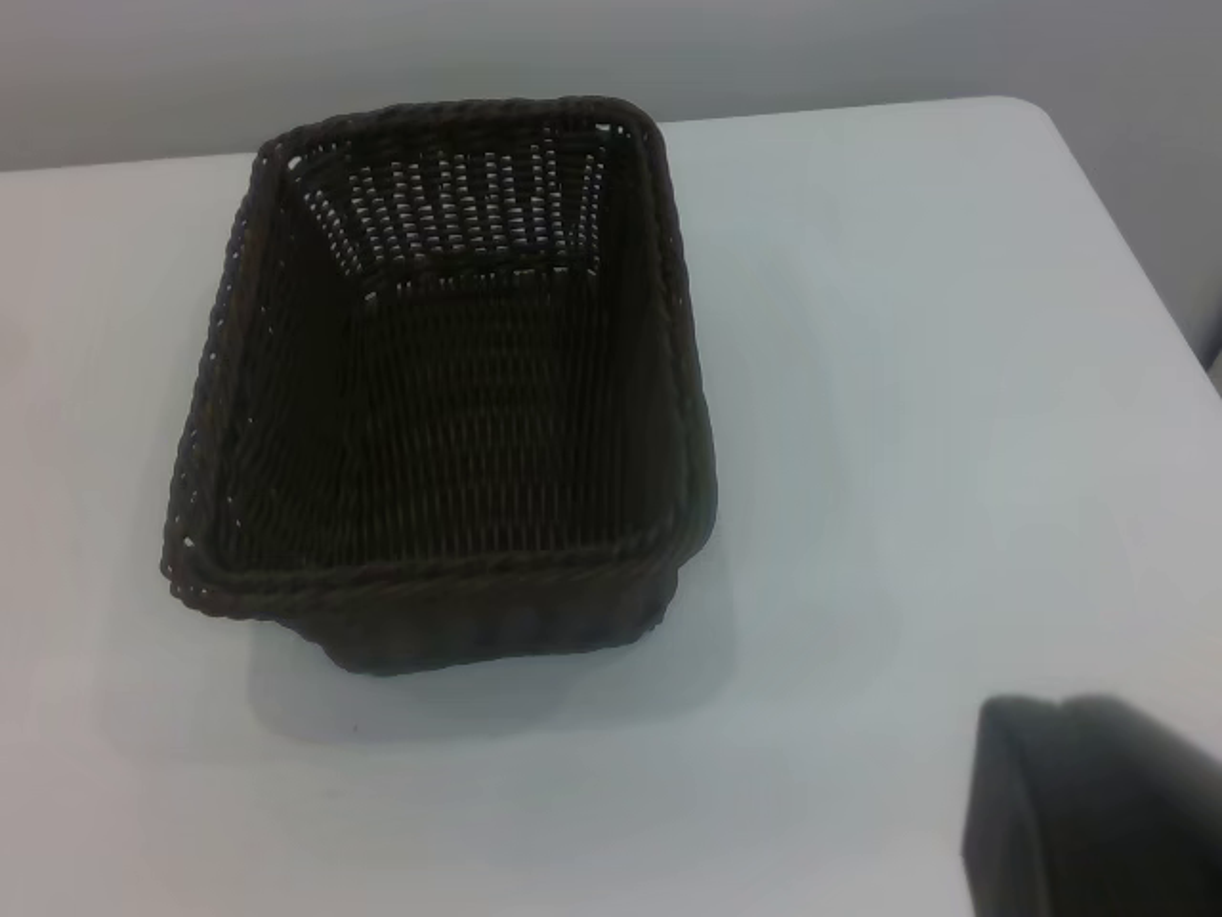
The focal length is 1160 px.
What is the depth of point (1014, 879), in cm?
11.1
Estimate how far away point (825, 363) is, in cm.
60.0
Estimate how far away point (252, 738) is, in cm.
47.0
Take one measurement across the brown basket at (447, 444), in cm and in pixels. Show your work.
Actual size ~ 19.7 cm
Opposite edges: (193, 400), (697, 372)
Size in the image = sqrt((697 - 193)**2 + (400 - 372)**2) = 505 px
